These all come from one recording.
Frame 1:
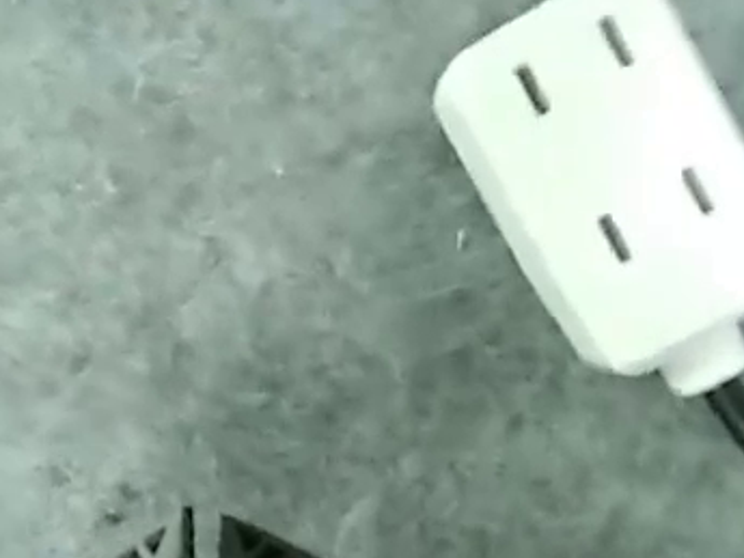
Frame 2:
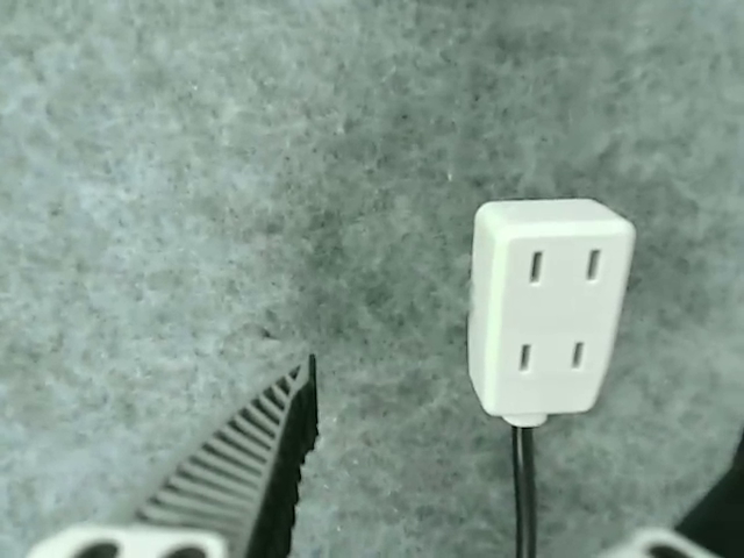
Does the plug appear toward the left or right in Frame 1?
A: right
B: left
A: right
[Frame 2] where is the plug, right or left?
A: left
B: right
B: right
